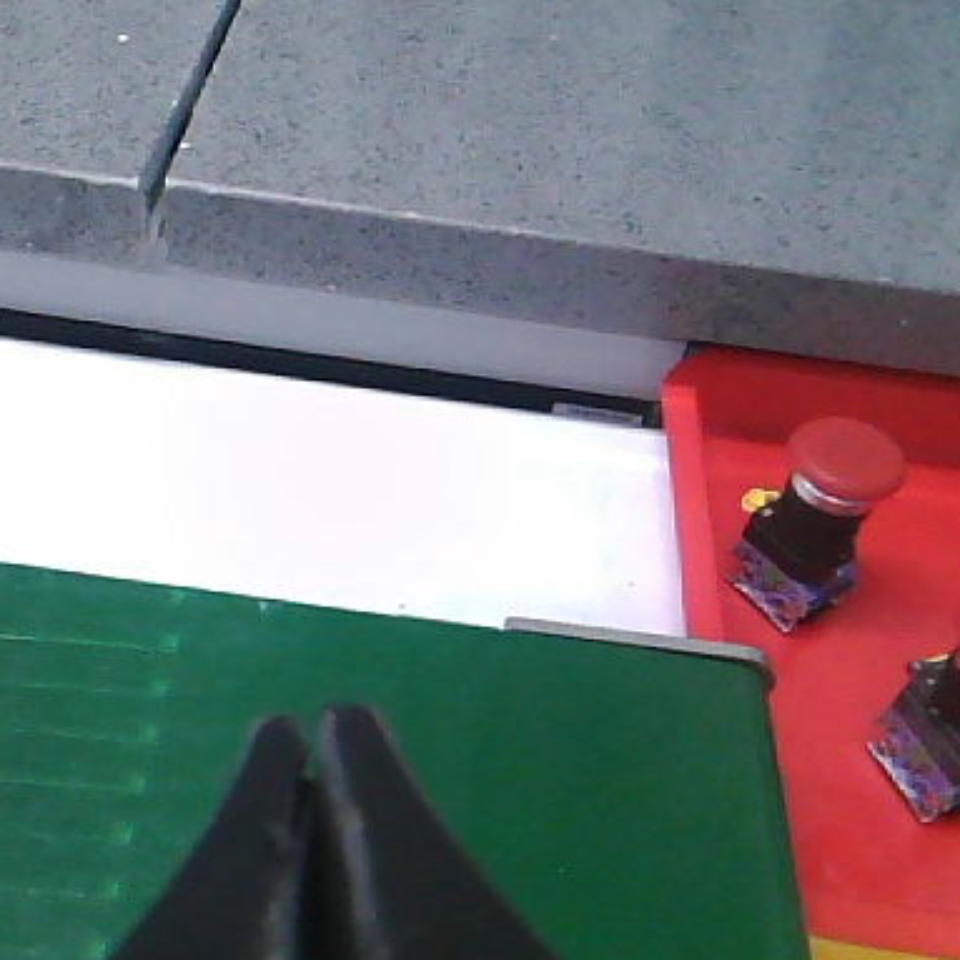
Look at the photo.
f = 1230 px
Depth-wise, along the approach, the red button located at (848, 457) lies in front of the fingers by 29.1 cm.
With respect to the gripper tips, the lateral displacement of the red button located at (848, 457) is 17.4 cm to the right.
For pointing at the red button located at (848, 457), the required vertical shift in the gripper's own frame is down.
